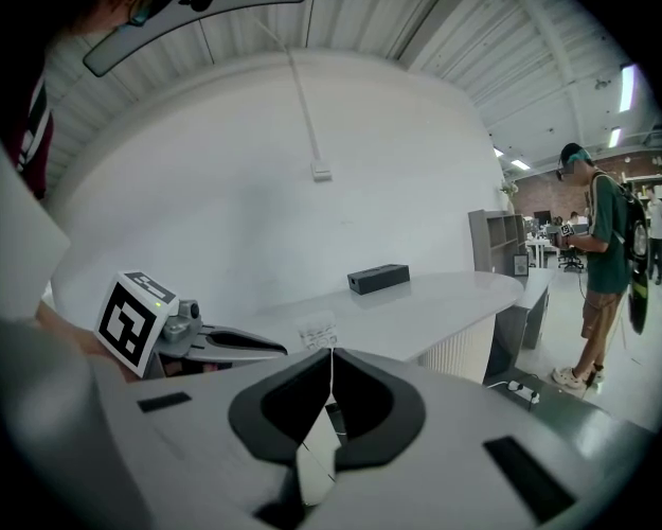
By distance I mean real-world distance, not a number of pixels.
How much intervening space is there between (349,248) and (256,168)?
586 mm

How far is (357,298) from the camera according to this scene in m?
0.592

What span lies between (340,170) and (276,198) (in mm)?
340

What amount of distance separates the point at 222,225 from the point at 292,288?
437 mm

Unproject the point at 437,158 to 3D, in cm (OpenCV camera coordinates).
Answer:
(71.4, -71.8, 84.0)

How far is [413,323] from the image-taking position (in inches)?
13.11

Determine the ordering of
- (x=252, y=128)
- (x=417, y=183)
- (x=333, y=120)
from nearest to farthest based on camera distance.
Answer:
(x=252, y=128), (x=333, y=120), (x=417, y=183)

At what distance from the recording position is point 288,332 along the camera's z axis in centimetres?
42.3

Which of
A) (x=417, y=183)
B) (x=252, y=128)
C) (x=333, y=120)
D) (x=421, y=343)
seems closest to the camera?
(x=421, y=343)

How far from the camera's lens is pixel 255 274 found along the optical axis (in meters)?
0.677

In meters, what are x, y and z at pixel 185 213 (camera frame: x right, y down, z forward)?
(-0.697, -0.251, 0.595)

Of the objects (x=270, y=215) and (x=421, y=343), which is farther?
(x=270, y=215)

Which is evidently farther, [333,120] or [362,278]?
[333,120]

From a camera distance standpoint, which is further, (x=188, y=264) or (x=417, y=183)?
(x=417, y=183)

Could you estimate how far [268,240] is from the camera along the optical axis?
2.235ft

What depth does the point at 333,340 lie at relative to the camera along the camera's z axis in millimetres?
290

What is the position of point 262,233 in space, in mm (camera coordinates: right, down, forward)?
(-307, -140, 675)

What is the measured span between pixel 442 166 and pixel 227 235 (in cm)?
133.7

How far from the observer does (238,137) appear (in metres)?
0.619

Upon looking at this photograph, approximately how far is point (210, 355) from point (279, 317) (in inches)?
18.31

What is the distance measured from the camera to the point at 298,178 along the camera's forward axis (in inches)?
27.16

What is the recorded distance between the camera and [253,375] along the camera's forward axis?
0.062 metres

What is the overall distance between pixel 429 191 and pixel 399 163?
24.6cm
